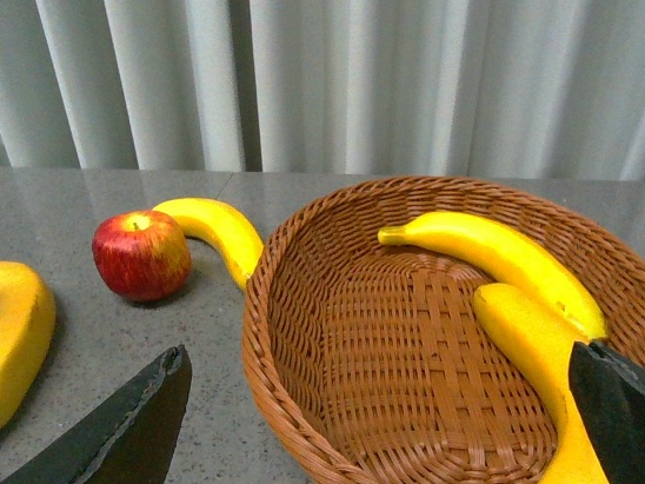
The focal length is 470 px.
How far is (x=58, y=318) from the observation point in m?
0.359

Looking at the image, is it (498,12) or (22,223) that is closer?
(22,223)

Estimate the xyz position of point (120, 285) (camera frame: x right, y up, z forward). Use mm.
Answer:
(-152, -33, 354)

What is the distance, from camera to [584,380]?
93mm

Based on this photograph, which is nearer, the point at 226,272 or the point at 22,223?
the point at 226,272

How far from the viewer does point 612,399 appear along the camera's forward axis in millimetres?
85

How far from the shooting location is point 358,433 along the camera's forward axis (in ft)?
0.832

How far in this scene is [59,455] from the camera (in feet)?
0.221

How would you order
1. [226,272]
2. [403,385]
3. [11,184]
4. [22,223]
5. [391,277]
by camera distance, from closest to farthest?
[403,385]
[391,277]
[226,272]
[22,223]
[11,184]

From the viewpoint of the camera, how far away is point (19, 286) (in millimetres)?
334

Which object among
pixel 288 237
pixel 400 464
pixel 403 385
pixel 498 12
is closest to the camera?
pixel 400 464

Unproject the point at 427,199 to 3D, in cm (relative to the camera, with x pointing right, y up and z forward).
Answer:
(9.5, 3.8, 42.1)

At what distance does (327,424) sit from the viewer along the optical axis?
0.848 ft

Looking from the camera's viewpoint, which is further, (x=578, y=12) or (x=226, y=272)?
(x=578, y=12)

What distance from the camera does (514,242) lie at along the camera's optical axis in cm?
35.9

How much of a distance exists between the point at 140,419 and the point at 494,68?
622 mm

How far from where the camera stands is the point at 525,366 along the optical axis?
0.273 m

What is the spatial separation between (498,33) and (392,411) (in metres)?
0.494

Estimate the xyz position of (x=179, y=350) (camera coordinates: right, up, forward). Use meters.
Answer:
(-0.029, -0.022, 0.096)

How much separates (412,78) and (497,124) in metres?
0.130

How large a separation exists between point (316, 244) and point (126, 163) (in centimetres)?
42.1

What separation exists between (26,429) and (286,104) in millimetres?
459

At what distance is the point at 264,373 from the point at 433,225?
22.8cm
